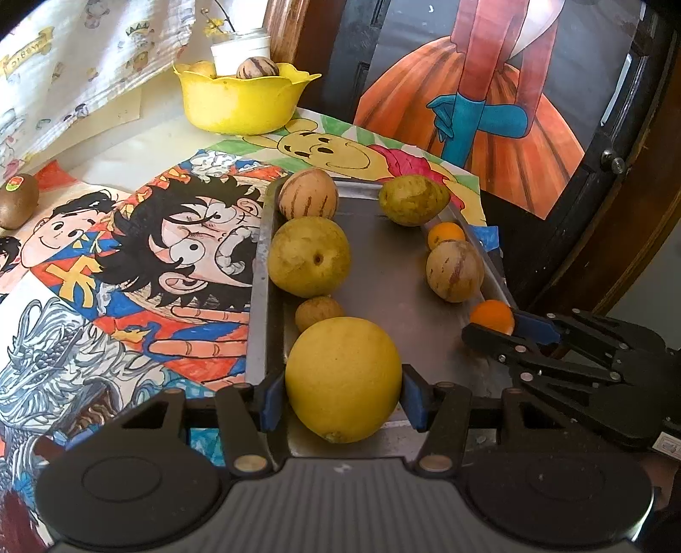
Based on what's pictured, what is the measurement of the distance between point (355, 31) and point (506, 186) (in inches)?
21.48

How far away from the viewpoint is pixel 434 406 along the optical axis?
0.101 m

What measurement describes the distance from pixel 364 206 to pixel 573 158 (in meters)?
0.700

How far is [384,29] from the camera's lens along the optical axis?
20.48 inches

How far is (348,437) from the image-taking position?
123 millimetres

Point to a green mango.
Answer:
(413,200)

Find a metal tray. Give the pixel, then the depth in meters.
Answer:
[383,272], 0.252 meters

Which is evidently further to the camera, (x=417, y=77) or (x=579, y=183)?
(x=579, y=183)

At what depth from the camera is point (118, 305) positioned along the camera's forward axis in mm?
169

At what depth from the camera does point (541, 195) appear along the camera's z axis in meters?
0.700

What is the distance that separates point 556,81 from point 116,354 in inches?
35.70

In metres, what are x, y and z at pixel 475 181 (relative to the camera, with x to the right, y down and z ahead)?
(0.228, -0.197, 0.485)

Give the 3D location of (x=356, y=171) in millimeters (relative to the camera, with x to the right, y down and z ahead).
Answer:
(17, -163, 391)

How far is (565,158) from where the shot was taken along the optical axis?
611 millimetres

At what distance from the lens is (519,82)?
0.525 m

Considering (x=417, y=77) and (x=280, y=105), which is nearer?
(x=280, y=105)

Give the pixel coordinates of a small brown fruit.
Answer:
(319,313)

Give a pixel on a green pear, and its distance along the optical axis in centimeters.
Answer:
(309, 255), 17.7 centimeters

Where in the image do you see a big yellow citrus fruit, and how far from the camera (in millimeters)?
(343, 379), 119 millimeters

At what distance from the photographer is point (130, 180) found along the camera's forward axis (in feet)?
0.882

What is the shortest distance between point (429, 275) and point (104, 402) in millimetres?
235

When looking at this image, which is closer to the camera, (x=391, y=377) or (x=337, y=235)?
(x=391, y=377)
